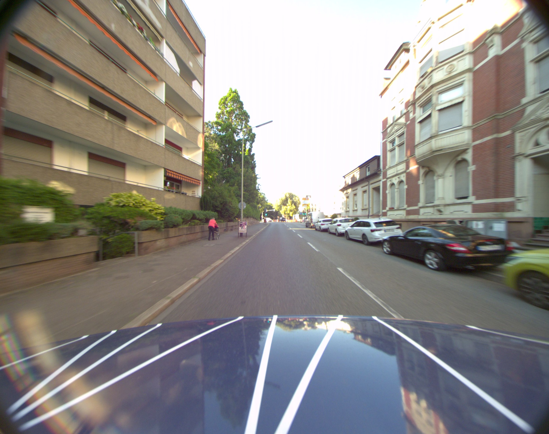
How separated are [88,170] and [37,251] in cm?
768

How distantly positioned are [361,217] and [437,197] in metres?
11.4

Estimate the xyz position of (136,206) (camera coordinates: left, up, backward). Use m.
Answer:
(5.77, 0.54, -8.02)

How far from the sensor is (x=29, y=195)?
4371 millimetres

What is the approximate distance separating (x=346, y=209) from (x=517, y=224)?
2052cm

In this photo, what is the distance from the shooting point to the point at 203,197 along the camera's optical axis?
53.0 ft

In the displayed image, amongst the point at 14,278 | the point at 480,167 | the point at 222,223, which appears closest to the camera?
the point at 14,278

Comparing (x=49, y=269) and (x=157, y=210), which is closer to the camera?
(x=49, y=269)

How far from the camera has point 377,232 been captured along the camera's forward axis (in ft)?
32.2

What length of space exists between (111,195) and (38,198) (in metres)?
5.22

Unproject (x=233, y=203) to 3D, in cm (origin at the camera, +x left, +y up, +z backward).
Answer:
(443, 161, -2009)

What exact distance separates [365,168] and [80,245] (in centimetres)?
2475

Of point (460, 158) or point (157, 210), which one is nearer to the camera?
point (157, 210)

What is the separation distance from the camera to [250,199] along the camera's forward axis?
1357 inches

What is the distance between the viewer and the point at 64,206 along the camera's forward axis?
16.4 ft

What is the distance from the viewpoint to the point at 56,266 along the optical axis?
4.38 m

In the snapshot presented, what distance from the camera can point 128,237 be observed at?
22.8 ft

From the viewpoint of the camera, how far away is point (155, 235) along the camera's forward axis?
783 cm

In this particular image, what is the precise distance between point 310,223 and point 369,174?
1002 centimetres

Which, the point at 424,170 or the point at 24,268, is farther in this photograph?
the point at 424,170

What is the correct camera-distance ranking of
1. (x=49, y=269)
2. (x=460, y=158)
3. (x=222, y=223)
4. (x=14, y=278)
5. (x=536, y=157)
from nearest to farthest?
(x=14, y=278) → (x=49, y=269) → (x=536, y=157) → (x=460, y=158) → (x=222, y=223)

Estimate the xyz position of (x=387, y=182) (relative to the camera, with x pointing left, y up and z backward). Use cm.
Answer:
(-1028, 341, -1777)

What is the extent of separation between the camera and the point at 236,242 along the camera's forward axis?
1256cm
